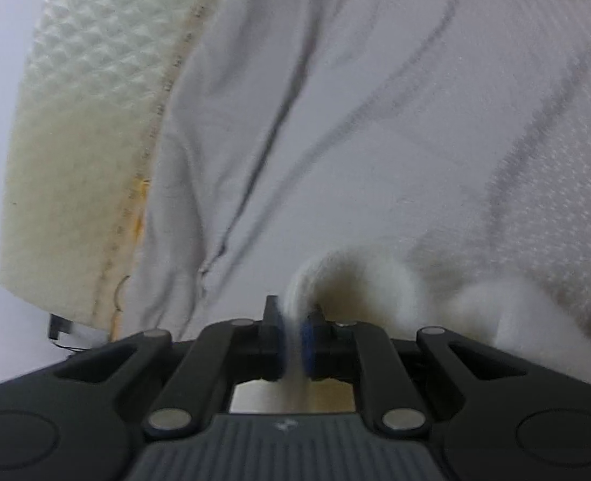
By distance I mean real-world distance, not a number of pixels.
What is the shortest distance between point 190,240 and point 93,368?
56.0cm

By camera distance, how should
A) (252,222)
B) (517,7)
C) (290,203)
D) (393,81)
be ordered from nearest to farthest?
(517,7) → (393,81) → (290,203) → (252,222)

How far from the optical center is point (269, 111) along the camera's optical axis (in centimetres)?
47.8

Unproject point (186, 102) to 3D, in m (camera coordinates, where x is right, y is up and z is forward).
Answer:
(-0.160, 0.199, 0.540)

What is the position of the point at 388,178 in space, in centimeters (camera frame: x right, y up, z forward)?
(5.6, 3.7, 23.6)

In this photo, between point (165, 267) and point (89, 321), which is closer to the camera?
point (165, 267)

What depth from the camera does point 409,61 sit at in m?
0.239

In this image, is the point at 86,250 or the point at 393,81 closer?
the point at 393,81

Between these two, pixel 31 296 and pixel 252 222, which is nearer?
pixel 252 222

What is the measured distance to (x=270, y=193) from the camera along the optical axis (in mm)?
419

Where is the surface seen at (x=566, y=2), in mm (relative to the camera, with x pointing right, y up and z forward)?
(127, 107, 128)

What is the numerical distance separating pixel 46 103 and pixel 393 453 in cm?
101.6

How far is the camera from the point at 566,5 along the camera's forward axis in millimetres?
128

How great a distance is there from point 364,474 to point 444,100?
0.198 m

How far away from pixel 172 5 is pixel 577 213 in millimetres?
832

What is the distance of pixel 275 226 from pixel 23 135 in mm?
829

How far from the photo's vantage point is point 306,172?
1.138 feet

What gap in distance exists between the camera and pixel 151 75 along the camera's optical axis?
0.783 m

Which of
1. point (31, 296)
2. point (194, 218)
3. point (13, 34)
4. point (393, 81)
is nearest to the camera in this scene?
point (393, 81)

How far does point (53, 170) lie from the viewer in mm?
876

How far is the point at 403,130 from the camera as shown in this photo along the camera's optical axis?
0.754ft

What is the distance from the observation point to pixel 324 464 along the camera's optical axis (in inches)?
1.96
